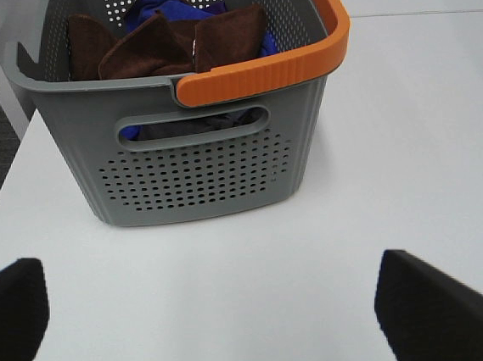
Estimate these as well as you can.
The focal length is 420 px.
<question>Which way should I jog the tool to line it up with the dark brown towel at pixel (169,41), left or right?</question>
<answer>Left.</answer>
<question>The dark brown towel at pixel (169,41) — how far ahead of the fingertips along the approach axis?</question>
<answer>39.9cm.</answer>
